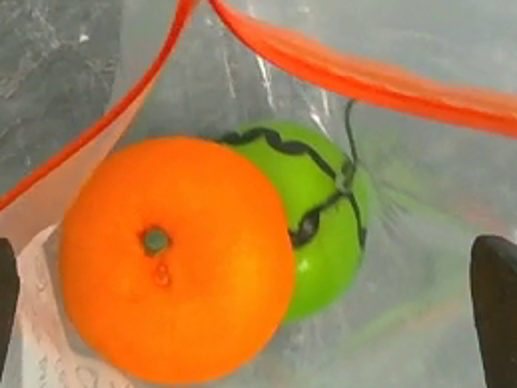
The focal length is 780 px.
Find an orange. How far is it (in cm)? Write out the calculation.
Location: (174, 255)
Edges: (177, 139), (177, 383)
Size in the image = 383 - 139 = 244 px
Physical size ≈ 8.1 cm
Depth = focal length × physical size / size in the image = 780 × 8.1 / 244 = 25.9 cm
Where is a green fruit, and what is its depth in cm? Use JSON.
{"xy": [326, 191], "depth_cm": 30.0}
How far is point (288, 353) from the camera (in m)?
0.377
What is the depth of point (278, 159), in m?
0.295
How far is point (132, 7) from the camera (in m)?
0.349
